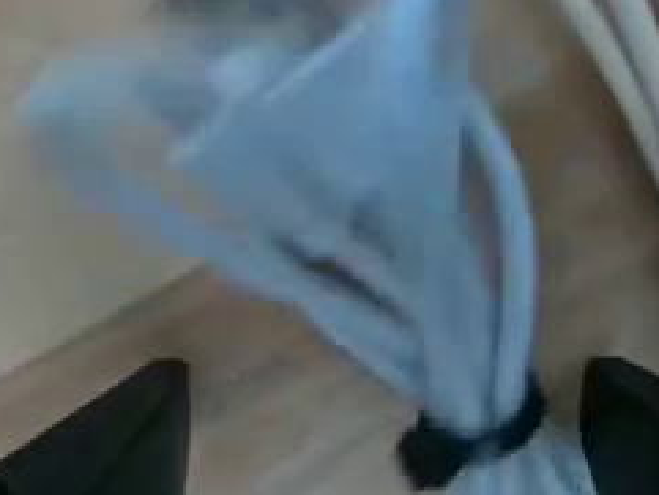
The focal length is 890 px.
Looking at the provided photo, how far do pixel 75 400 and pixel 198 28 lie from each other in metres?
0.053

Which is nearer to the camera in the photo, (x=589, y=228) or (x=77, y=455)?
(x=77, y=455)

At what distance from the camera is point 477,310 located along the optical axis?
10.7 centimetres

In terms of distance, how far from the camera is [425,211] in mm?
104

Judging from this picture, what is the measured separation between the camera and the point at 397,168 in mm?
103

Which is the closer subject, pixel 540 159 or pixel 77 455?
pixel 77 455

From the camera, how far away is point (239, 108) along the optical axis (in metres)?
0.102

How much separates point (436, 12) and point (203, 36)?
2.7 cm

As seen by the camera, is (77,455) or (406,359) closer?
(77,455)

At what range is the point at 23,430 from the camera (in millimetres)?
121

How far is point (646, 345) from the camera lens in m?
0.114

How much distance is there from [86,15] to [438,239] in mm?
49

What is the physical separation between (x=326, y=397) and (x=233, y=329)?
0.61 inches

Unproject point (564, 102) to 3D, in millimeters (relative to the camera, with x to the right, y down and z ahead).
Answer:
(27, -17, 104)

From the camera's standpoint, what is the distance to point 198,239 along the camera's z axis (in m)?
0.107

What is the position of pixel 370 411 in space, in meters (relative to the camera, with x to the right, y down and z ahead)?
(0.005, 0.022, 0.118)

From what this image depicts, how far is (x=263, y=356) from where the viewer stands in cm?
11.6

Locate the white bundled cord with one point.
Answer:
(362,252)
